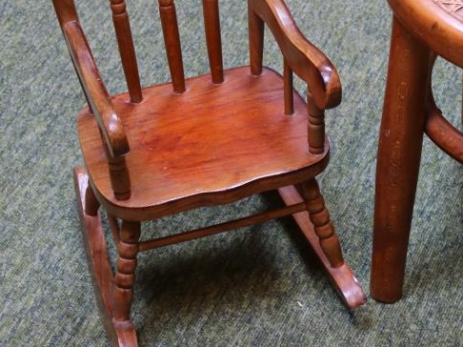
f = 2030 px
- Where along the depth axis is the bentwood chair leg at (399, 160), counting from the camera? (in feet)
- I'd say 5.2 feet.
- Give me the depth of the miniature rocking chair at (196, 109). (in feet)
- Estimated at 5.4 feet.
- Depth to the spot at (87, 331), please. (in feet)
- I'd say 5.3 feet.
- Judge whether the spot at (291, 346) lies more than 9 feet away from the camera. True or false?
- False
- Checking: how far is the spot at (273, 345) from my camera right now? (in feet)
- It's roughly 5.3 feet from the lens.
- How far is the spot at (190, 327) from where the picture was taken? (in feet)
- Maybe 5.3 feet.
